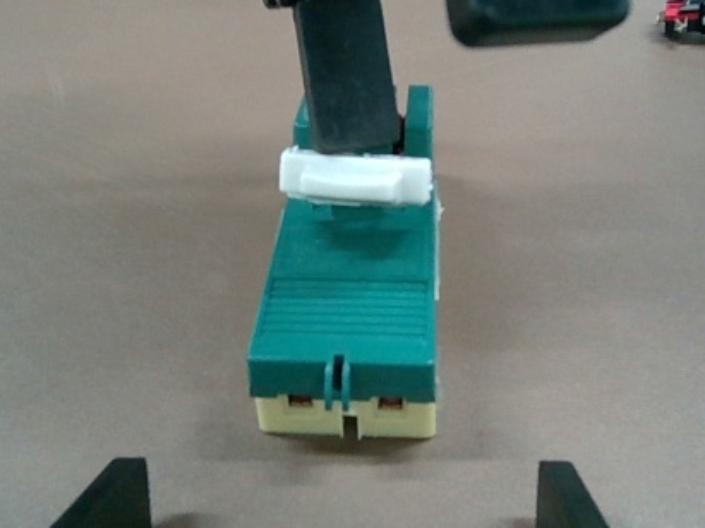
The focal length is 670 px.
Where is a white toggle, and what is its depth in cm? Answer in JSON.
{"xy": [352, 177], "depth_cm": 16.7}
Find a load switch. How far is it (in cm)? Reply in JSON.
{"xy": [345, 319], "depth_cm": 15.7}
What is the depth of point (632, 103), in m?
0.30
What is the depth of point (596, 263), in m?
0.21
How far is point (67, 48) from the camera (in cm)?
35.8
